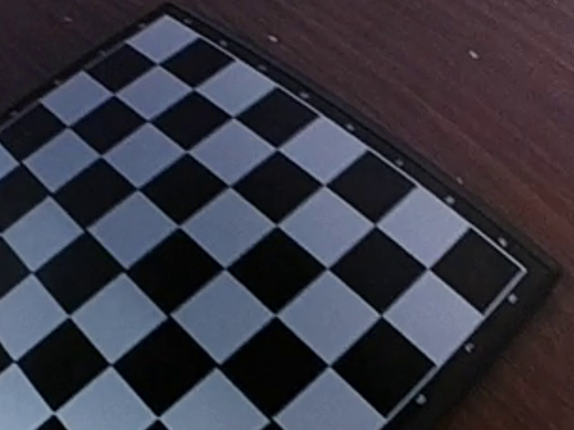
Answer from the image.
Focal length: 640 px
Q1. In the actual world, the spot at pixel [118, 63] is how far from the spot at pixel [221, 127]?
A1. 8.4 cm

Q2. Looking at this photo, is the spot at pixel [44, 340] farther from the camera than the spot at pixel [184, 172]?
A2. nope

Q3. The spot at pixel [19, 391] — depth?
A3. 24.7 cm

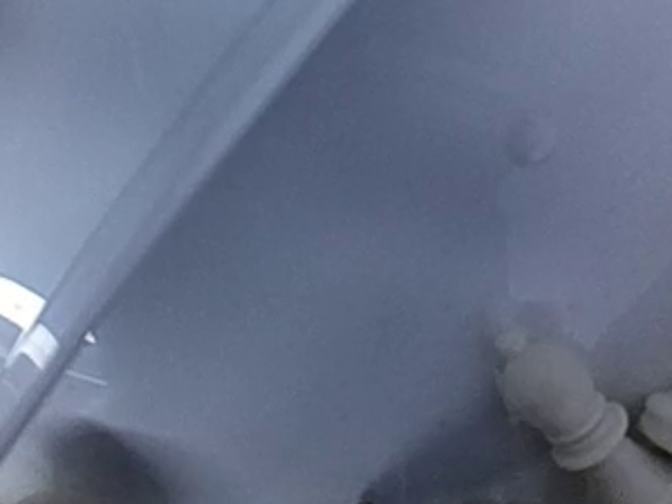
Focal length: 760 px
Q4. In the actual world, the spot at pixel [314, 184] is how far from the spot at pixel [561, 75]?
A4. 2.8 cm

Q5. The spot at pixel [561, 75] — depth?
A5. 7.4 cm

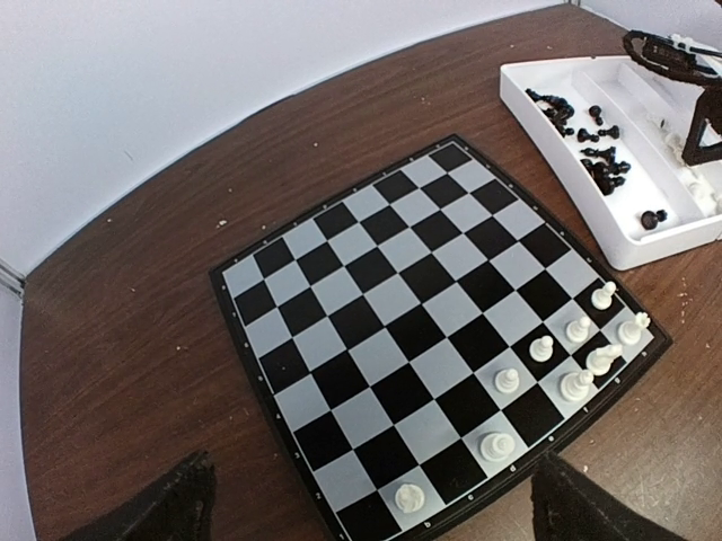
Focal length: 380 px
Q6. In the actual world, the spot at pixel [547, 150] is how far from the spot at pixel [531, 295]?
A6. 16.8 cm

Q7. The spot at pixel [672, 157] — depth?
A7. 31.6 cm

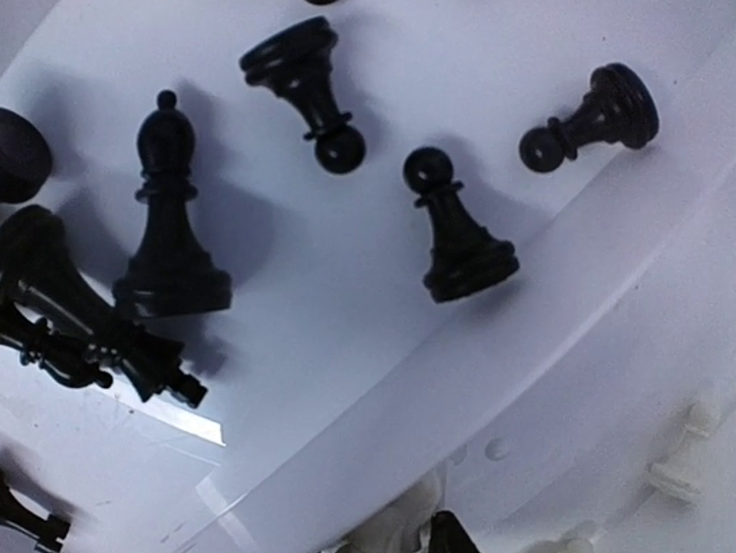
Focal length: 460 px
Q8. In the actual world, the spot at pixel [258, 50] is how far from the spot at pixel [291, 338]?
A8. 4.9 cm

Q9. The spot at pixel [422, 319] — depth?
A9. 8.2 cm

